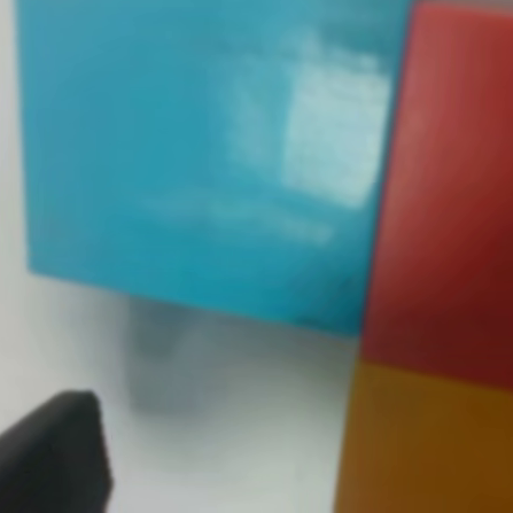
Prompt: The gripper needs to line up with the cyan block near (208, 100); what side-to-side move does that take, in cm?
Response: My estimate is 2.3 cm left.

